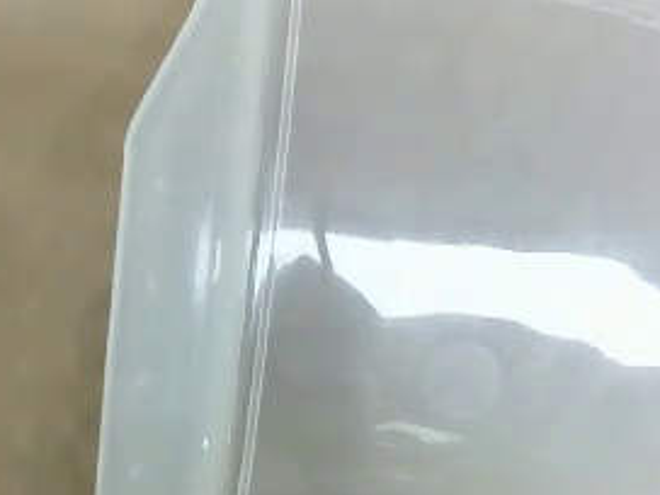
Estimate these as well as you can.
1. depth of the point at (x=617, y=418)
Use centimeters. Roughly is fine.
Approx. 17 cm
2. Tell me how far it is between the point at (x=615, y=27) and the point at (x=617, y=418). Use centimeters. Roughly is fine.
Approx. 8 cm
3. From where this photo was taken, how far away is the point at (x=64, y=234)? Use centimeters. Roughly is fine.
Approx. 16 cm
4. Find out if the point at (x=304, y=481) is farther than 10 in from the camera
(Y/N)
N
